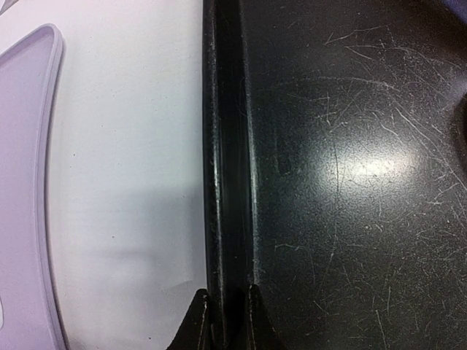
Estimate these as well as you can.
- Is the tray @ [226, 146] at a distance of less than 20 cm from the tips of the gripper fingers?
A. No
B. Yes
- B
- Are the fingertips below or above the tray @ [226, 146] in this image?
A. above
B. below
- B
